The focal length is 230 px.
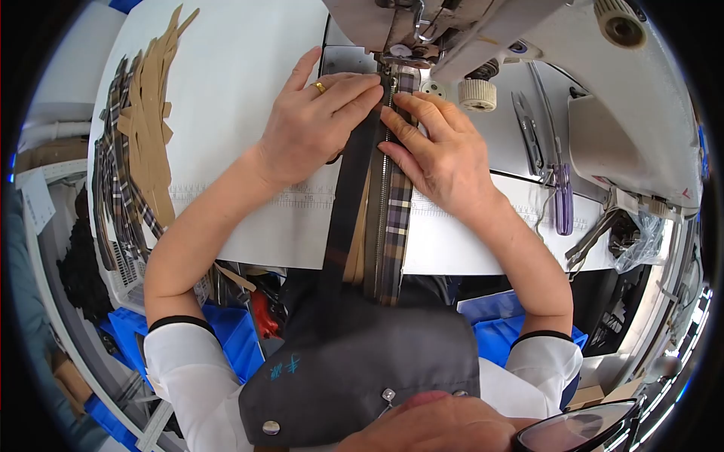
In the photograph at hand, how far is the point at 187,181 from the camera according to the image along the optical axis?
0.210 meters

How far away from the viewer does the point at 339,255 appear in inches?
7.83

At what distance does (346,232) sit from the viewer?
0.191 meters

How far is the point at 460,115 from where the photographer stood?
0.571 ft

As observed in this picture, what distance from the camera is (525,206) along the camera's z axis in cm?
23.6

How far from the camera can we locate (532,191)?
0.759 ft

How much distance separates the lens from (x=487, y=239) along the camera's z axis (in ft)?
0.668

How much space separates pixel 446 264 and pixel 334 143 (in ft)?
0.605

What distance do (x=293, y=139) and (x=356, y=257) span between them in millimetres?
136

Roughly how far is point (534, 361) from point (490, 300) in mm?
448

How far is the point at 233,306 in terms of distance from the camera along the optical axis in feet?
1.746

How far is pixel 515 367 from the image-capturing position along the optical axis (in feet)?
0.656

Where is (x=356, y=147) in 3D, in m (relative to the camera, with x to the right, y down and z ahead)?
(-0.007, -0.065, 0.174)

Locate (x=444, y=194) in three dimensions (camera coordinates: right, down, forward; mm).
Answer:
(67, -31, 186)

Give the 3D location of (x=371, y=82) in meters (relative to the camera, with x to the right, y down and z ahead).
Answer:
(0.005, -0.125, 0.167)
